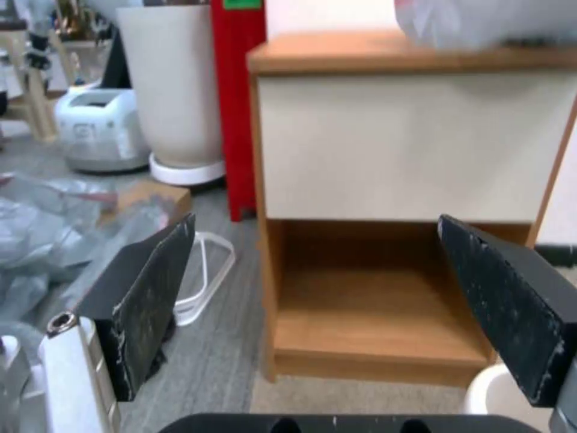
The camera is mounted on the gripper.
Looking at the surface at 101,245 and the surface at 370,215, what sits nearer the lens is the surface at 370,215.
Measured from the camera, the farther of the surface at 472,203 and the surface at 485,305 is the surface at 472,203.
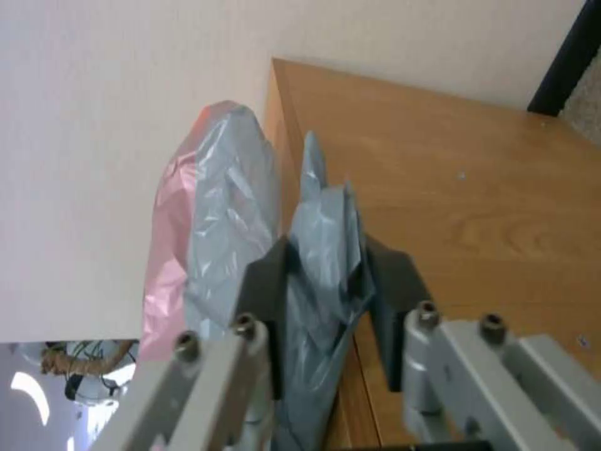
Looking at the surface at 517,159 and the surface at 190,118, what sits nearer the lens is the surface at 517,159.
Measured from the camera, the farther of the surface at 270,89 and the surface at 297,416 is the surface at 270,89.
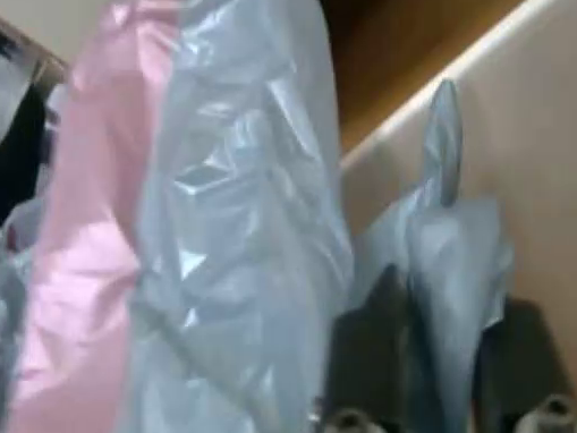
Looking at the surface at 31,2 and the surface at 442,50, what sits nearer the lens is the surface at 31,2.
